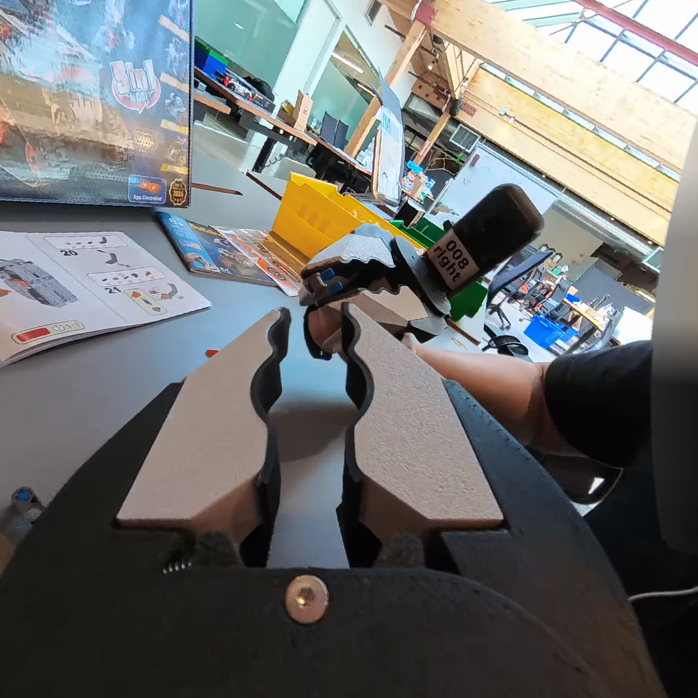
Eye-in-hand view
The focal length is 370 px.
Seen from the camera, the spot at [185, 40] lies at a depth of 37.7cm.
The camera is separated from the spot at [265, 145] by 317.1cm.
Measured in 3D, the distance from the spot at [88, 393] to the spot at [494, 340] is 111.5cm.
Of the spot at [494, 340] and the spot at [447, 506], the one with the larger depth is the spot at [494, 340].
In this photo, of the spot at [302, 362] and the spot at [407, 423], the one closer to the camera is the spot at [407, 423].
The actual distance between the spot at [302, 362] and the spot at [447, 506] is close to 30.5cm.
